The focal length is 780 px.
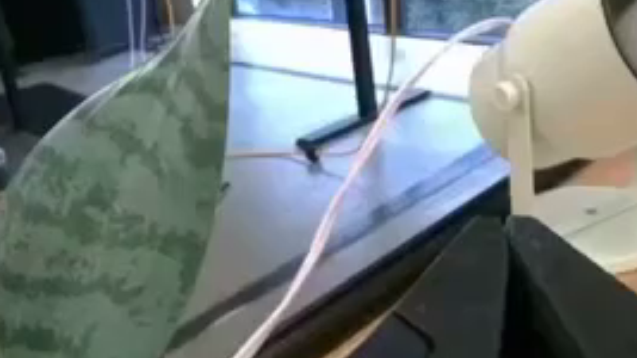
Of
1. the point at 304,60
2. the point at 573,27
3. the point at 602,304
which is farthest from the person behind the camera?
the point at 304,60

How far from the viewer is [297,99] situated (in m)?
3.340

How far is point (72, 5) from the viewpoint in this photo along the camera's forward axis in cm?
371.8

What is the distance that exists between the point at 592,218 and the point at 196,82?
36.5 cm

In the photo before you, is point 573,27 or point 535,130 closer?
point 573,27

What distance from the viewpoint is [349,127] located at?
2918 mm

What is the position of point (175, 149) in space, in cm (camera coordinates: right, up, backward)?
(-2.6, 0.6, -15.0)

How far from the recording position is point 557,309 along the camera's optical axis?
8.1 cm

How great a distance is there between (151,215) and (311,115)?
2.973 meters

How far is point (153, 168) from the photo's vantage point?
0.151 m

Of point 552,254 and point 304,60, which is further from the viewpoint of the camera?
point 304,60

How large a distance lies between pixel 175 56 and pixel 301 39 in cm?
394.9

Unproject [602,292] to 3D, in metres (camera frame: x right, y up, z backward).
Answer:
(0.029, -0.012, -0.077)

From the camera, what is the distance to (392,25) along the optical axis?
322.1cm

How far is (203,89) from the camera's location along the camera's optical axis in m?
0.150

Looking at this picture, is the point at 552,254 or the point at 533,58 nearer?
the point at 552,254

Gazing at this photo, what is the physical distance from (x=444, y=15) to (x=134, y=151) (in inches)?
137.71

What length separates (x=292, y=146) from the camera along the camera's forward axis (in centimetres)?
284.0

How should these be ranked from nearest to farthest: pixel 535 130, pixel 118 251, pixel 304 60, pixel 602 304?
pixel 602 304 → pixel 118 251 → pixel 535 130 → pixel 304 60

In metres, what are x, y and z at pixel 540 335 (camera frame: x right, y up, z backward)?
(0.025, -0.018, -0.087)

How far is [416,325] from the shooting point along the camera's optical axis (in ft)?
0.236

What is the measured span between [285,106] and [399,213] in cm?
281.7

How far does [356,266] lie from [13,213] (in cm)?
30.1
